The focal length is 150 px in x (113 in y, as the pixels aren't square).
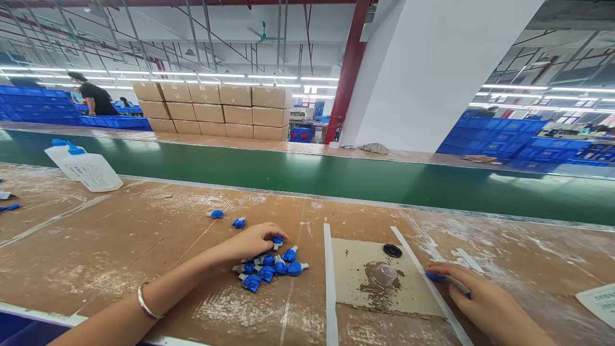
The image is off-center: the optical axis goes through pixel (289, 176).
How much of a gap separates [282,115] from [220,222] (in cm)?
139.6

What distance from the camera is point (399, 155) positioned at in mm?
1248

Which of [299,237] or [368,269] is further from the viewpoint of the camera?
[299,237]

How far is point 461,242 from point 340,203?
30.6 cm

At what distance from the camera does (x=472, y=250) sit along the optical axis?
1.175 ft

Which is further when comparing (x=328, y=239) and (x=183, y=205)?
(x=183, y=205)

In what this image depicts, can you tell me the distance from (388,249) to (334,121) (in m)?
1.936

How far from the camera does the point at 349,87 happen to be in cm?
167.2

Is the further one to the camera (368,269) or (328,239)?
(328,239)

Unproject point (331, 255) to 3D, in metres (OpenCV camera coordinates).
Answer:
(0.087, 0.220, 0.321)

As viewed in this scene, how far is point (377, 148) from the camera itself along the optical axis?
4.010 ft

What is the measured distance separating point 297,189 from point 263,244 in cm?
111.5

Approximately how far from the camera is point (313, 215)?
1.438 feet

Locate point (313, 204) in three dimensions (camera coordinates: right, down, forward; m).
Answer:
(0.074, 0.119, 0.488)

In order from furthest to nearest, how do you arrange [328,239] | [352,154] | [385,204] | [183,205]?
1. [352,154]
2. [385,204]
3. [183,205]
4. [328,239]

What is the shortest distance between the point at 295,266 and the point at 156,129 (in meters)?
2.566

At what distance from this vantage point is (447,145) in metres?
1.518

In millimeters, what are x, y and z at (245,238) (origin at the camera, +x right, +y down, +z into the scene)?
(-76, 142, 263)

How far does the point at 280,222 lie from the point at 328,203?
179 mm

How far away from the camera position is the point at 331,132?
1.963 metres

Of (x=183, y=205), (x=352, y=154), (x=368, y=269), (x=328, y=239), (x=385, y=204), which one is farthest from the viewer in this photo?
(x=352, y=154)

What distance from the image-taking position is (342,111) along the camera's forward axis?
1.841 m

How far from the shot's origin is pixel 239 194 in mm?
527
